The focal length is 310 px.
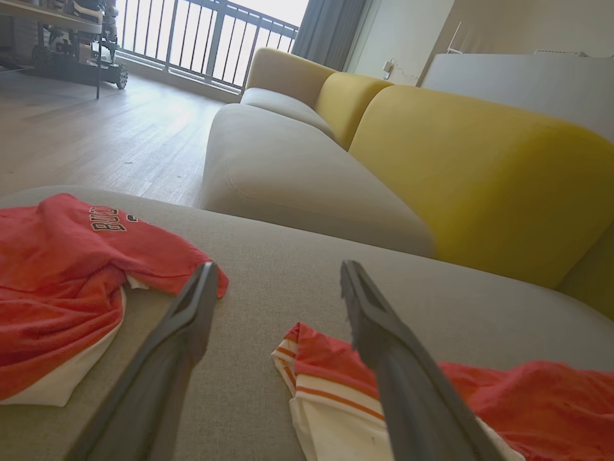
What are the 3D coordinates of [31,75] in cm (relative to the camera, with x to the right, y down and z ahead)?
(-193.6, -109.0, 193.2)

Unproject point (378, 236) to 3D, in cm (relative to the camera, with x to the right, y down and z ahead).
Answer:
(16.3, 1.4, 74.7)

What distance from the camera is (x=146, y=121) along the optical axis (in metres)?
1.908

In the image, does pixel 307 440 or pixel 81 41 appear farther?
pixel 81 41

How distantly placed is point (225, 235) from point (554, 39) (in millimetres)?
1702

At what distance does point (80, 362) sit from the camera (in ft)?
0.594

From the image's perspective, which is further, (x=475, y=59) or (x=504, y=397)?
(x=475, y=59)

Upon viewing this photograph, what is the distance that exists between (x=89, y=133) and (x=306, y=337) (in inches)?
67.74

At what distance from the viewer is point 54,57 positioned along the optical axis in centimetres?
198.7

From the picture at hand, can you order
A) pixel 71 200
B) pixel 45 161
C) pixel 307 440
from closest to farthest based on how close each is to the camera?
1. pixel 307 440
2. pixel 71 200
3. pixel 45 161

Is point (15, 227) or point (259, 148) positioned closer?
point (15, 227)

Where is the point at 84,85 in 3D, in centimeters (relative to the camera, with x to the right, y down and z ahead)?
(-167.0, -109.1, 213.5)

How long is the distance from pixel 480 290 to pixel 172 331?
1.673ft

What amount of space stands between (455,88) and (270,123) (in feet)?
2.673

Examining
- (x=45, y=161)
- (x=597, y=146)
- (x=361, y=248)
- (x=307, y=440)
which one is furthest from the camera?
(x=45, y=161)

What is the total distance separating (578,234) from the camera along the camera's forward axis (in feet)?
2.469

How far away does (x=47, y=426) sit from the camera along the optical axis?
0.521 ft

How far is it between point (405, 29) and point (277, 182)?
2111 mm

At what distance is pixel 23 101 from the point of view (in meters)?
1.511

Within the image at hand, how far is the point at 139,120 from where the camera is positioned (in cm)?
188.6

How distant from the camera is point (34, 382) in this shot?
6.18 inches

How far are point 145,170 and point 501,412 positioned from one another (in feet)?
4.696

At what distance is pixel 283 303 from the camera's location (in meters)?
0.308
